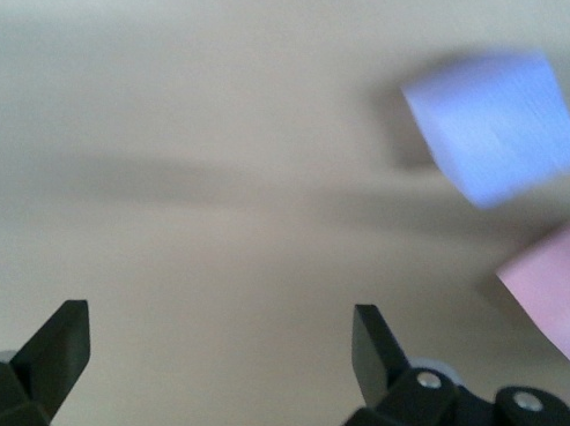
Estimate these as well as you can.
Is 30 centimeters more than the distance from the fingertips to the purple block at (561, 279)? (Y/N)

Y

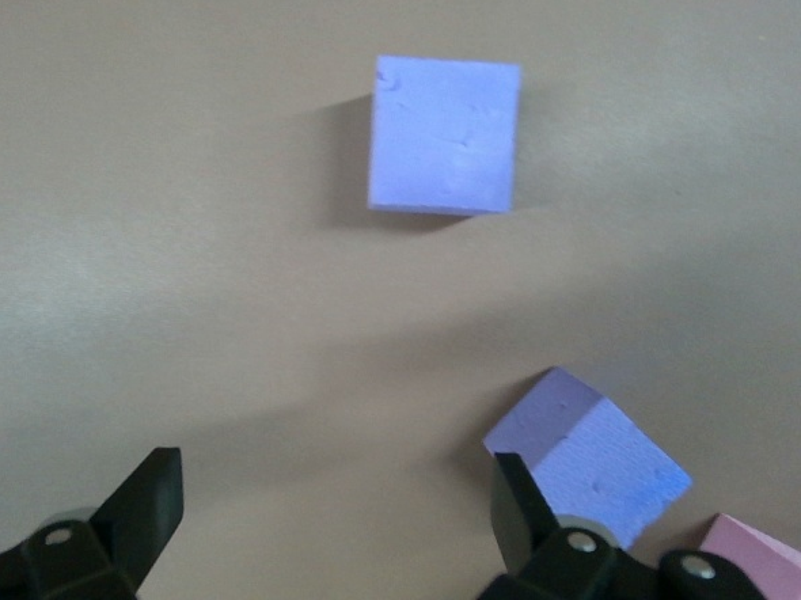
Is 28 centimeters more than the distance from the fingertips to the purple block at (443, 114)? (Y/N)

Y

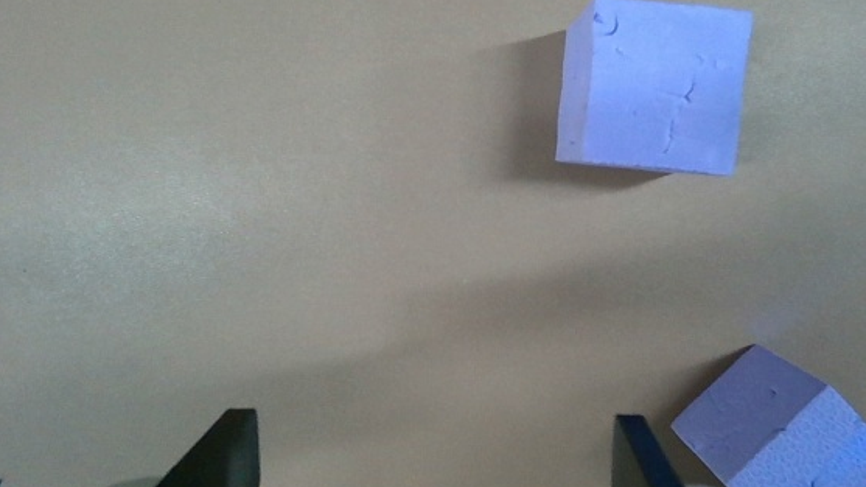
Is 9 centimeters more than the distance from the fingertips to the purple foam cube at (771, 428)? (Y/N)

N

